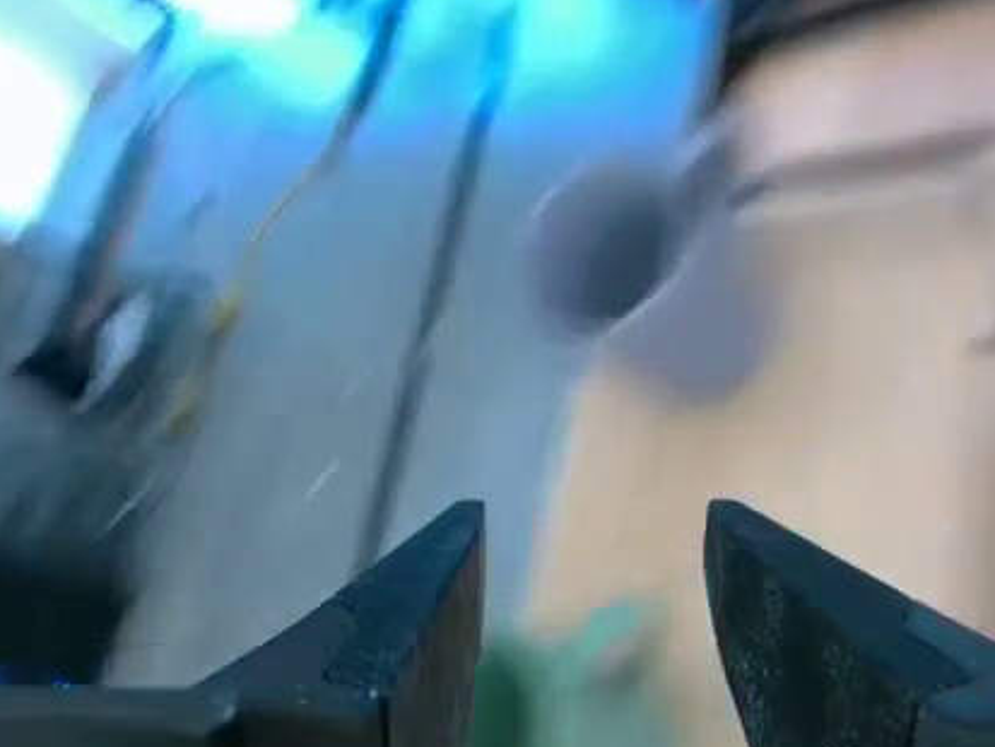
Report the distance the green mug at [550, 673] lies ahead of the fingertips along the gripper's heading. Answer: 20.6 cm
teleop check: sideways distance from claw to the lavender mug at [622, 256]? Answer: right 4.4 cm
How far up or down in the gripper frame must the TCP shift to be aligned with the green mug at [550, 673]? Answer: down 19.7 cm
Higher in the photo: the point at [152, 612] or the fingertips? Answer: the fingertips
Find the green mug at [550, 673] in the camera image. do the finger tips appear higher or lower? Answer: higher
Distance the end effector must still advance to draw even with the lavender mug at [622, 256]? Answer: 32.3 cm
